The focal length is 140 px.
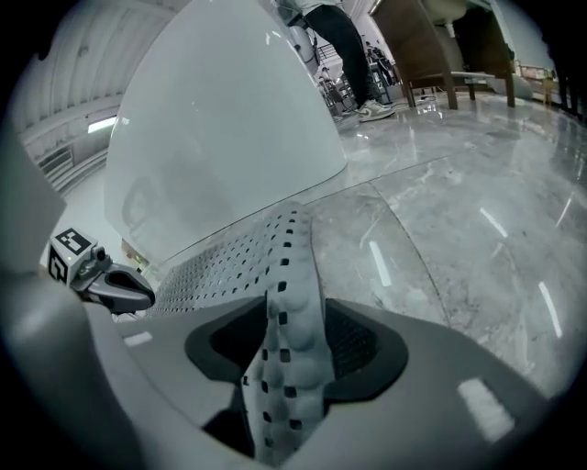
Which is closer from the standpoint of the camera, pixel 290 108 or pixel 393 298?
pixel 393 298

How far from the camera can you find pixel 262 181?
33.4 cm

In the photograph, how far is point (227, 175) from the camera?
1.077 feet

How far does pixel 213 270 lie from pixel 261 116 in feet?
1.057

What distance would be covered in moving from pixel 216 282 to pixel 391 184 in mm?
324

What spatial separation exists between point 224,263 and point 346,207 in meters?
0.225

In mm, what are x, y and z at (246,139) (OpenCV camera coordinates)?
(-113, -206, 269)

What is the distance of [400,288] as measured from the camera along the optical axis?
9.9 centimetres

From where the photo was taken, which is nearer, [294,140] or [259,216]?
[294,140]

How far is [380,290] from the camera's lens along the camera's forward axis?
0.108 m

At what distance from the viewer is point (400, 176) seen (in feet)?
0.656

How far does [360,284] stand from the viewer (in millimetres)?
121

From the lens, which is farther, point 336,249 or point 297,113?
point 297,113

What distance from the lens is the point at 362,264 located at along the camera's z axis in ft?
0.440

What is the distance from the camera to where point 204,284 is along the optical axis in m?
0.208

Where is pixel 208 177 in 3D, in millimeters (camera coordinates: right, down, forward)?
(-243, -149, 332)

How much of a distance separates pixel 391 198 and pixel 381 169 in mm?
110

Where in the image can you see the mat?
[289,304]
